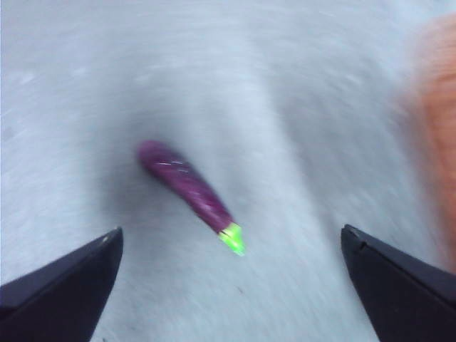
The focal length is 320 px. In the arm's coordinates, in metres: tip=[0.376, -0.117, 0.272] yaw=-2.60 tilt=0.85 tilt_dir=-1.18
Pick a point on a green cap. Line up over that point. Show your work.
Green cap: pixel (230, 235)
Going straight down, the gripper lands at: (195, 302)
Error right in the image ≈ 0.035 m
Error up in the image ≈ 0.069 m
Image right, in the arm's axes = (cos(yaw), sin(yaw)) = (cos(-2.60), sin(-2.60)) = (-0.857, -0.516)
Image up, in the arm's axes = (-sin(yaw), cos(yaw)) = (0.516, -0.857)
Move = error right × image right + error up × image up = 0.035 × (-0.857, -0.516) + 0.069 × (0.516, -0.857) = (0.006, -0.077) m
Target = tip + move = (0.376, -0.117) + (0.006, -0.077) = (0.382, -0.194) m
Distance to move = √(0.006² + (-0.077)²) = 0.077 m
Lined up to begin with (within 0.02 m)? 0.077 ≥ 0.02, so no
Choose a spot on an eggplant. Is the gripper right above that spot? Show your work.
Eggplant: pixel (165, 163)
Going straight down, the gripper lands at: (195, 302)
Error right in the image ≈ -0.045 m
Error up in the image ≈ 0.145 m
Image right, in the arm's axes = (cos(yaw), sin(yaw)) = (cos(-2.60), sin(-2.60)) = (-0.857, -0.516)
Image up, in the arm's axes = (-sin(yaw), cos(yaw)) = (0.516, -0.857)
Move = error right × image right + error up × image up = -0.045 × (-0.857, -0.516) + 0.145 × (0.516, -0.857) = (0.113, -0.101) m
Target = tip + move = (0.376, -0.117) + (0.113, -0.101) = (0.489, -0.218) m
Distance to move = √(0.113² + (-0.101)²) = 0.152 m
Lined up (within 0.02 m)? 0.152 ≥ 0.02, so no
